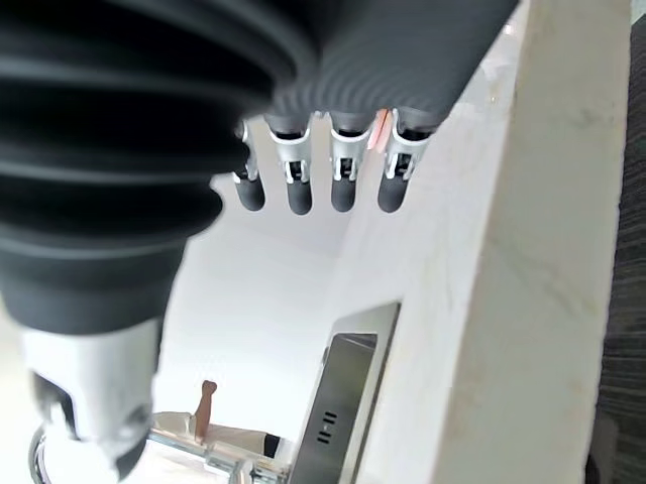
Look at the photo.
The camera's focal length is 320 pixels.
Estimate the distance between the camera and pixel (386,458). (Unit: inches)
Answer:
5.3
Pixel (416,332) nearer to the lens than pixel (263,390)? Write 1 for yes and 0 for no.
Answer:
1
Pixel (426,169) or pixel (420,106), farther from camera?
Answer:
pixel (426,169)
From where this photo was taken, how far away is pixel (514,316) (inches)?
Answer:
4.1
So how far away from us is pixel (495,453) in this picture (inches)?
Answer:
3.7
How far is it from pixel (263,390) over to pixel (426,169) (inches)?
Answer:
29.6
